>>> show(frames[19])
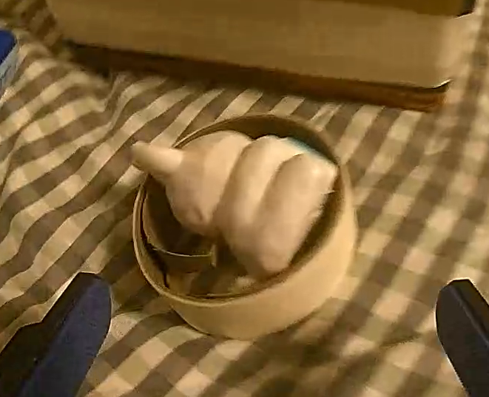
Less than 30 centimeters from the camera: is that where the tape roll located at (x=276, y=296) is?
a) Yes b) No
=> a
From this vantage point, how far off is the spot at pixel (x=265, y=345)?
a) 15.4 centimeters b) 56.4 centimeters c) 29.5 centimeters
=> a
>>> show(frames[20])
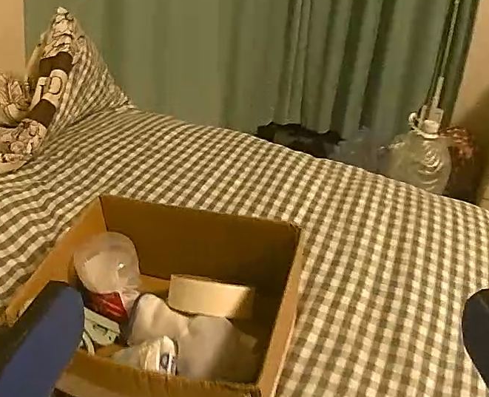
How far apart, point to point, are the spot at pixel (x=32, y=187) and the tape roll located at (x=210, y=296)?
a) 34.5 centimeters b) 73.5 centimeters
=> a
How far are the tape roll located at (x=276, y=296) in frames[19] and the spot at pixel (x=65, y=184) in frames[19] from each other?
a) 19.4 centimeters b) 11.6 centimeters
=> b
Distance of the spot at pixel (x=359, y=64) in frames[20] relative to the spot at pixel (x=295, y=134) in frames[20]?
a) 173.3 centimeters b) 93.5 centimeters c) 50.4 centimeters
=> c
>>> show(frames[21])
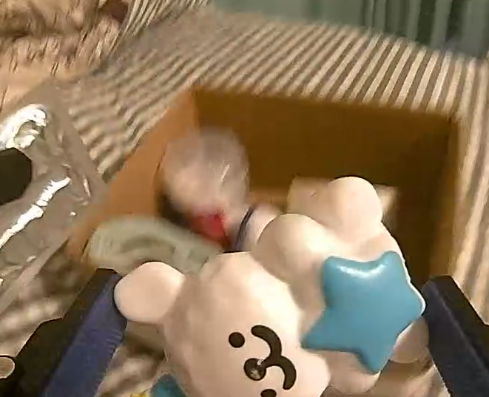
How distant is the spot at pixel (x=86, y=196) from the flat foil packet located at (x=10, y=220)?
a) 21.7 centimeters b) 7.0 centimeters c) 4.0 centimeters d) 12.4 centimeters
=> c
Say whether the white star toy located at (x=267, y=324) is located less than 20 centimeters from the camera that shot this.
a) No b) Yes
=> b
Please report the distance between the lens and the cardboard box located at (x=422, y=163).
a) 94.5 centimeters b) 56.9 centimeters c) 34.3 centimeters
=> c
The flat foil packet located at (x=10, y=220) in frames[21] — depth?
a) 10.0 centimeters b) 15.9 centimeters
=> b
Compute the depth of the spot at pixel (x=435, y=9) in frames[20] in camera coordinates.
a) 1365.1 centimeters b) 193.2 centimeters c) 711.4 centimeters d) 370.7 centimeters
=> b
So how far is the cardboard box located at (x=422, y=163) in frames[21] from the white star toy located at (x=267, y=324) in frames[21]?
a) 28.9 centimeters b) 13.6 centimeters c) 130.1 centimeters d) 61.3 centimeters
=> a
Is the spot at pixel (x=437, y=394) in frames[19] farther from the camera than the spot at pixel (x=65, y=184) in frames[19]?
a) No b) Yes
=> a
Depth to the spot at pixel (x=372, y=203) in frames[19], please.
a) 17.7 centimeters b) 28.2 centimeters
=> a
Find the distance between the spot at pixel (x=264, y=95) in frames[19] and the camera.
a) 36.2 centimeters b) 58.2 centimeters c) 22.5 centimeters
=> c
